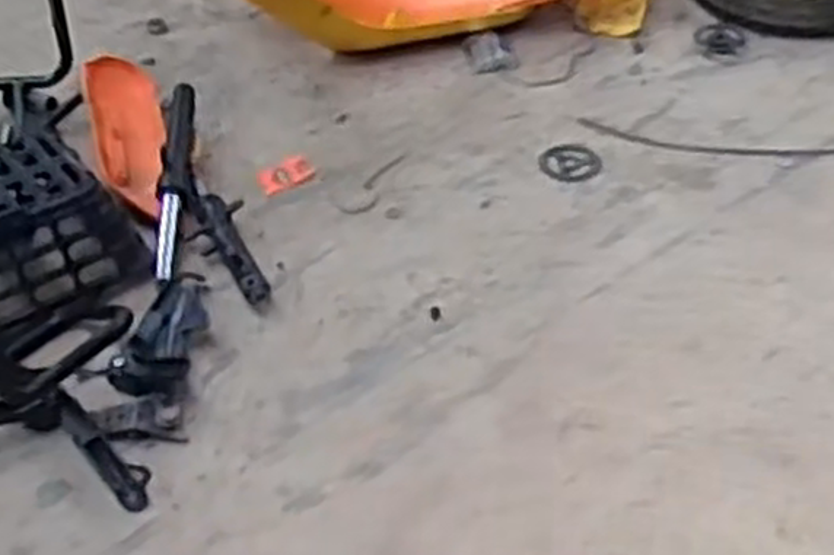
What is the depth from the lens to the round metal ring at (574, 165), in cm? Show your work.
Edge pixels: (538, 163), (602, 163)
Physical span across the line of sight ≈ 9.0 cm
Apparent span = 602 - 538 = 64 px
Focal length ≈ 1090 px
Depth = focal length × physical span / apparent span = 1090 × 9.0 / 64 = 153.3 cm
